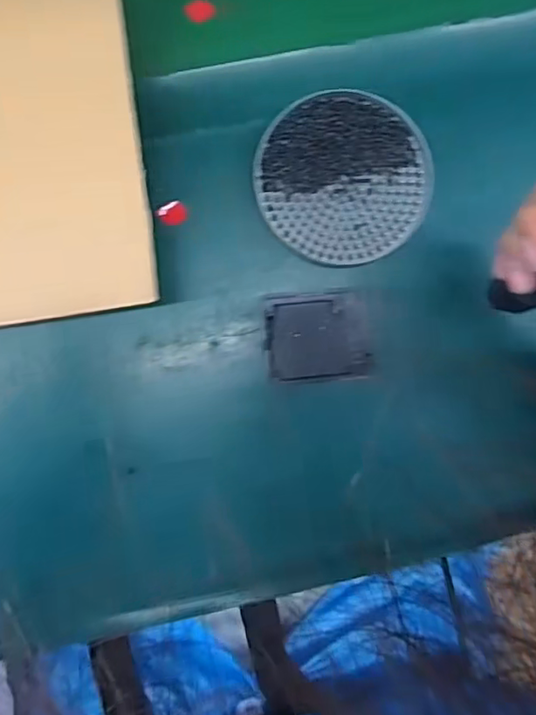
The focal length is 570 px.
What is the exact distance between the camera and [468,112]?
15.25 inches

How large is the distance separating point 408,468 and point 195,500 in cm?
17.8

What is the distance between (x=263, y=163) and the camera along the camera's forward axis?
0.37 m

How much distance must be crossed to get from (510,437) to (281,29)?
346 mm

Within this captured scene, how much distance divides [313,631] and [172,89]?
42.1cm

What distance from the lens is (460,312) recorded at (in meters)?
0.42

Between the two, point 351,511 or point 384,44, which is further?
point 351,511

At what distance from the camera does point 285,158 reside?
368mm

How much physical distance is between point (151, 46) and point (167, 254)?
0.15m

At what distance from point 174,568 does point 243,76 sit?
14.87 inches

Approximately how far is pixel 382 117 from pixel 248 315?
0.16 meters

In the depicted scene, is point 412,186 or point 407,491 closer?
point 412,186

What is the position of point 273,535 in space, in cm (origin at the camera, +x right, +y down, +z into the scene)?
(0.5, 14.8, 49.3)

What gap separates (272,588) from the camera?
0.49 m

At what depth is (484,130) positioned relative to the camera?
1.284 ft

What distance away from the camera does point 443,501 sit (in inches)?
17.87

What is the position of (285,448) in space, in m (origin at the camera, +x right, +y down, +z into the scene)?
(0.016, 0.077, 0.494)

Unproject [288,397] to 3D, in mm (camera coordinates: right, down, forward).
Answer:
(18, 34, 489)

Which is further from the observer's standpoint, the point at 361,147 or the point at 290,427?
the point at 290,427

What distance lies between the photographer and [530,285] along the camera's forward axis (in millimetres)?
266

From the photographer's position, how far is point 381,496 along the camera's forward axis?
477 mm
